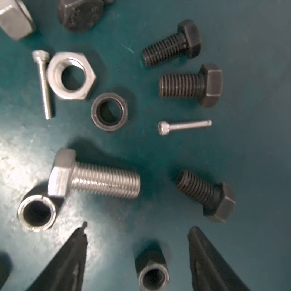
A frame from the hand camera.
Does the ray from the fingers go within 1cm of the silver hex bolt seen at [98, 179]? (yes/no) No.
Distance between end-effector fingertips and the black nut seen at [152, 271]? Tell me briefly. The gap from the gripper tips to the black nut seen at [152, 271] is around 4.8cm.
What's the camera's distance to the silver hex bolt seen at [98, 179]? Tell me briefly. In this image, the depth of the silver hex bolt seen at [98, 179] is roughly 10.2cm.
